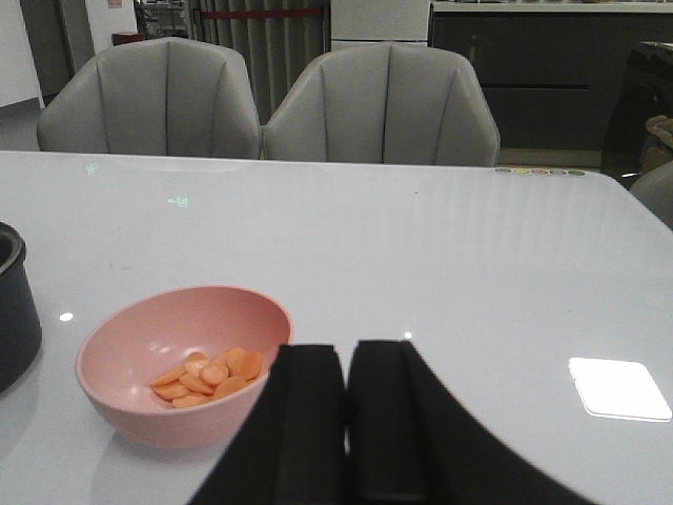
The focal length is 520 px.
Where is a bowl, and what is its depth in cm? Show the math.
Pixel: (148, 339)
Edge pixels: (130, 437), (220, 286)
Apparent span = sqrt((220 - 130)^2 + (437 - 286)^2) = 176 px
Physical span ≈ 12.4 cm
Depth = focal length * physical span / apparent span = 520 * 12.4 / 176 = 36.6 cm
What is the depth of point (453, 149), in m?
1.065
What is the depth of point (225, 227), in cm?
64.4
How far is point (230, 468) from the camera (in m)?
0.076
